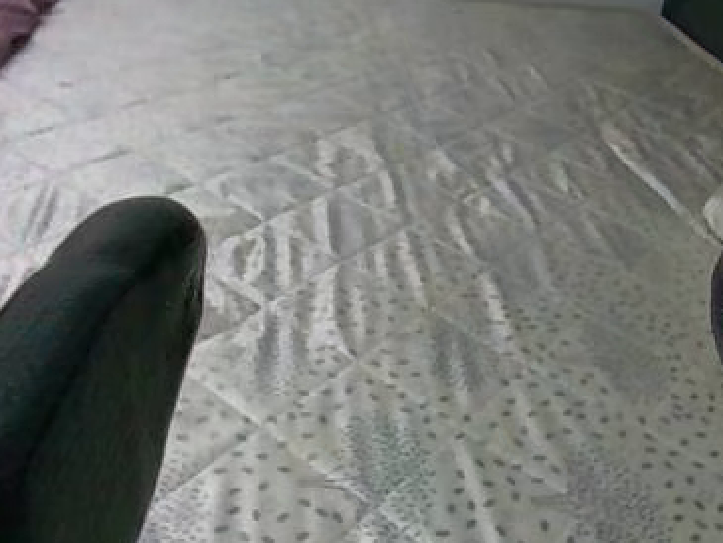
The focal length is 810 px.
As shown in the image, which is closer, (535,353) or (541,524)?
(541,524)

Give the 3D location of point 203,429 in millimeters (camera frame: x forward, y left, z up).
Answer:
(574, 109, -108)

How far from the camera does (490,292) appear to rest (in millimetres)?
739

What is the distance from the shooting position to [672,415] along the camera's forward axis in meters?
0.633

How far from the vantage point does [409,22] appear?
52.09 inches

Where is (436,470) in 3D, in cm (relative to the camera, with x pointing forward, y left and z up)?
(56.4, -5.2, -13.6)

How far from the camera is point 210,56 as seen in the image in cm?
111.5

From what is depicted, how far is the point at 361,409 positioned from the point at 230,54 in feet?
2.242

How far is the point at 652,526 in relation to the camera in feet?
1.780

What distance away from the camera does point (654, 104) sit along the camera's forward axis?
3.812ft

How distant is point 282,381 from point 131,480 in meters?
0.539

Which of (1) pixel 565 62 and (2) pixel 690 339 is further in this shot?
(1) pixel 565 62

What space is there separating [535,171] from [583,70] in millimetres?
379

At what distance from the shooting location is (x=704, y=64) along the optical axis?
4.328 feet

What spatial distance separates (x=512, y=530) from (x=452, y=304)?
234 millimetres

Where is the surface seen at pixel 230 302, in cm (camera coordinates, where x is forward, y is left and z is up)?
(69.0, 10.9, -2.5)

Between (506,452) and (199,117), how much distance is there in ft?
1.869

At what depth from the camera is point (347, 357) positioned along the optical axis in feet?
2.121

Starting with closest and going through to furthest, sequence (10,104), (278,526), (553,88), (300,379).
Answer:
(278,526), (300,379), (10,104), (553,88)

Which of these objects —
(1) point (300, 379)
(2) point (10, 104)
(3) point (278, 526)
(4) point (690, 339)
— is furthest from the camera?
(2) point (10, 104)

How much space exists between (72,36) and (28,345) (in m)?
1.153

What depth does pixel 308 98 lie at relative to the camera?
3.394ft
